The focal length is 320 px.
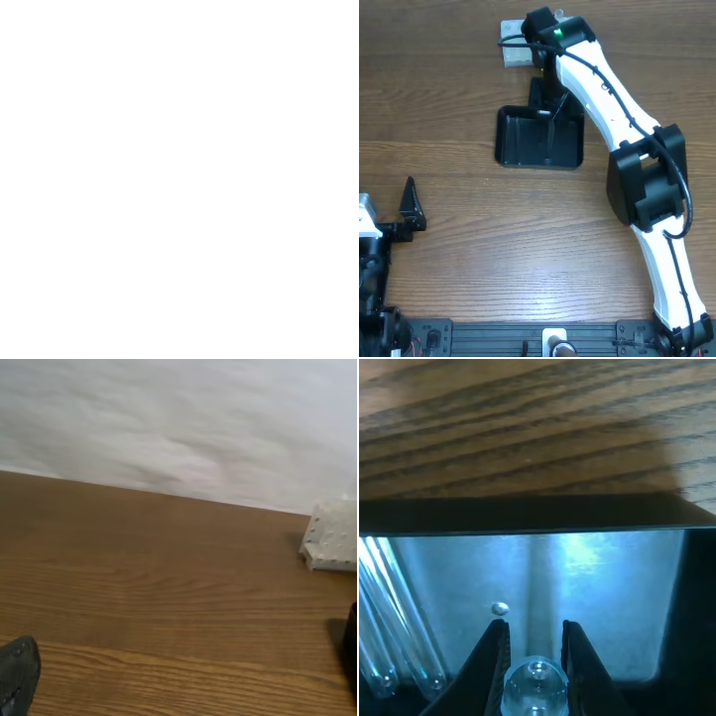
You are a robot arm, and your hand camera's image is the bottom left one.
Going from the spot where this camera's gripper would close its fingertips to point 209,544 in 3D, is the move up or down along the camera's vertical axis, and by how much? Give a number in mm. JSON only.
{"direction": "up", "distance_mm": 26}

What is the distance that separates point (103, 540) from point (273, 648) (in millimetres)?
275

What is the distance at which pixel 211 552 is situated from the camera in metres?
0.48

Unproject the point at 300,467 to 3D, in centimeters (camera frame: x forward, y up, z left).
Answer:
(59.4, 13.2, -22.9)

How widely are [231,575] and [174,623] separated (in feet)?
0.40

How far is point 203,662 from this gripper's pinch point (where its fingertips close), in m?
0.23

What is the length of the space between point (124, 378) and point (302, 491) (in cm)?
38.3

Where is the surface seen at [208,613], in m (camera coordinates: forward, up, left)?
(0.365, -0.087, -0.035)

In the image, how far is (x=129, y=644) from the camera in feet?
1.04

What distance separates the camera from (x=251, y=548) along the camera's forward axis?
501 millimetres

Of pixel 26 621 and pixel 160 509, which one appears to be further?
pixel 160 509

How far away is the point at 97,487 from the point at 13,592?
1.029 feet

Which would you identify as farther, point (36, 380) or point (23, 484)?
point (23, 484)

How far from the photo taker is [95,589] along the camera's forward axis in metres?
0.38

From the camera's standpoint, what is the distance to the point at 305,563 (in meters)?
0.48

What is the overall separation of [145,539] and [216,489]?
0.698 ft

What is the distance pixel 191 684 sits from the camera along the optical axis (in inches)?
11.17

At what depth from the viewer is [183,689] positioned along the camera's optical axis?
27.9cm

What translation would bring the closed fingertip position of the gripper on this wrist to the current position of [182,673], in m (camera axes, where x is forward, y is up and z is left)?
(0.197, -0.089, 0.001)

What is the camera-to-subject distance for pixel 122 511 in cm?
55.5

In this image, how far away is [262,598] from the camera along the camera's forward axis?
15.71 inches

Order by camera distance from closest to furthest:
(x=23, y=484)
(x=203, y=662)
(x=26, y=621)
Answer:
(x=203, y=662), (x=26, y=621), (x=23, y=484)

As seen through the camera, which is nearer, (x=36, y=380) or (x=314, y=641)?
(x=314, y=641)

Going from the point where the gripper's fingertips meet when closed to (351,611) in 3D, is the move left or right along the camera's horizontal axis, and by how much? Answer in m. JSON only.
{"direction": "right", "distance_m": 0.180}

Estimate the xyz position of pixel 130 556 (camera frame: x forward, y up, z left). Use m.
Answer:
(0.447, -0.025, 0.065)

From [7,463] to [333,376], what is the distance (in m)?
0.61

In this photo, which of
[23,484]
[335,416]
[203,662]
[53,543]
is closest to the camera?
[203,662]
